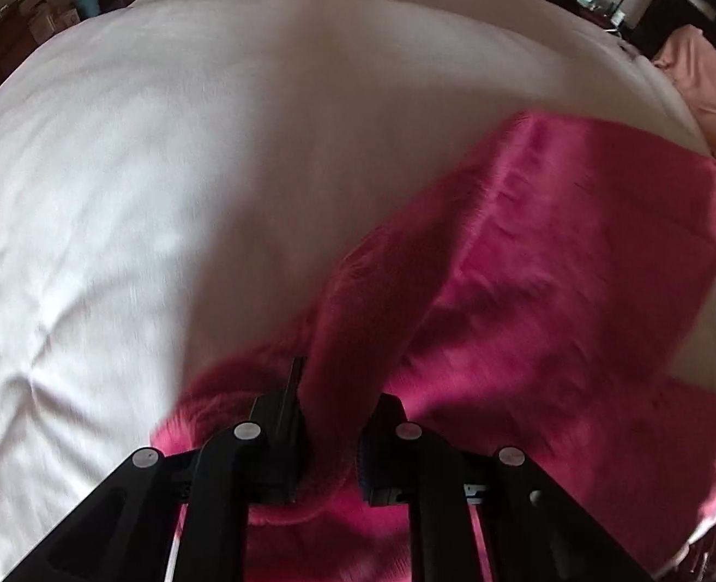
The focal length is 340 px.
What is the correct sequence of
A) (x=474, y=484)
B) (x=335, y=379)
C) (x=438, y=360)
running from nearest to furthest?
1. (x=474, y=484)
2. (x=335, y=379)
3. (x=438, y=360)

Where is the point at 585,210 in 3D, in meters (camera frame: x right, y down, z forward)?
(0.128, -0.043, 0.154)

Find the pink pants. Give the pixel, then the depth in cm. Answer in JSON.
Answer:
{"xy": [539, 259], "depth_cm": 14.9}

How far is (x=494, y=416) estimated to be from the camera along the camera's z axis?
0.131m

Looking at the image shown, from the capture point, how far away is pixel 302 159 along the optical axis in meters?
0.150

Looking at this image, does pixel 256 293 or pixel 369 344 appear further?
pixel 256 293

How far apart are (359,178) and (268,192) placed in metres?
0.042

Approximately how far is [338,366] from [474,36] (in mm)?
257

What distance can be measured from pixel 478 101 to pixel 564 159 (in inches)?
2.47

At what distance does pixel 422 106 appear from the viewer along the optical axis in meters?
0.169

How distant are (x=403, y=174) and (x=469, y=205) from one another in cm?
3.9

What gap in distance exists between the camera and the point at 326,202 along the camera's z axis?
14.7 centimetres

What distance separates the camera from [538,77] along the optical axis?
195 millimetres

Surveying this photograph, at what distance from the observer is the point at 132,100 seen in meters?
0.142

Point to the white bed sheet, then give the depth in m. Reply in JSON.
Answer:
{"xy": [157, 183], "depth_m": 0.137}

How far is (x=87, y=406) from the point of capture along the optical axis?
0.118 metres

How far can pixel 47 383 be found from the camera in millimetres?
115

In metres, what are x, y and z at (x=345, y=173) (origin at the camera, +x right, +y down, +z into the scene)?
(-0.005, -0.055, 0.151)

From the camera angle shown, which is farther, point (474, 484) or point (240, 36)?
point (240, 36)
